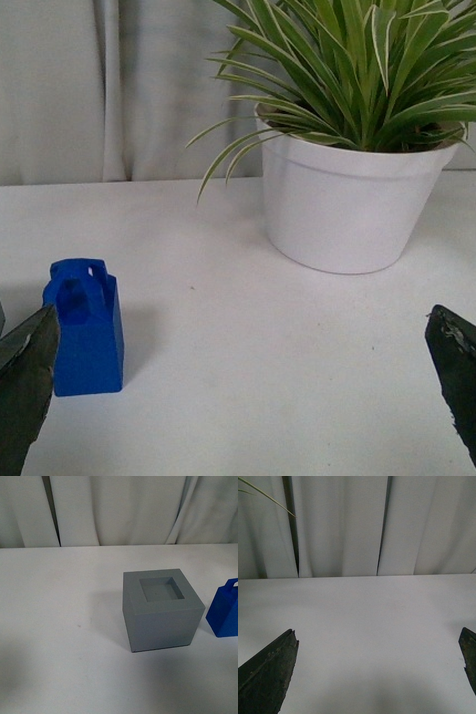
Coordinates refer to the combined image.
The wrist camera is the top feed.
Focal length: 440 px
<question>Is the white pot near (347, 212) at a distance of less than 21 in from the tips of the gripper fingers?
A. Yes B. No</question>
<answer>A</answer>
